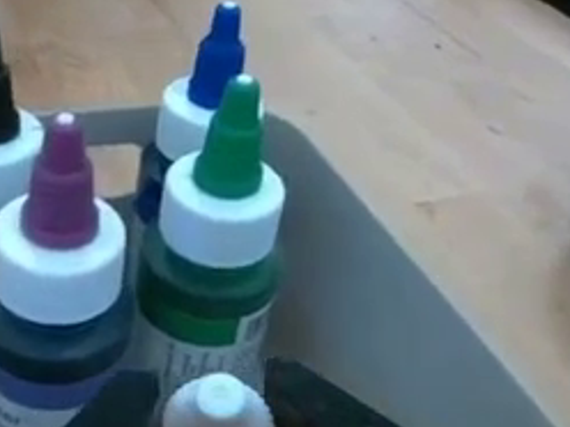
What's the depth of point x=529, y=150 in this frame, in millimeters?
423
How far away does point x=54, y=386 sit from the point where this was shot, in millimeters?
150
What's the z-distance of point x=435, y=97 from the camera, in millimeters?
450
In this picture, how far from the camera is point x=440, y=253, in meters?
0.333
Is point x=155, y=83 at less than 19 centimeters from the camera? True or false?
False.
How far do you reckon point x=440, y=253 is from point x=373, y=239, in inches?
5.5
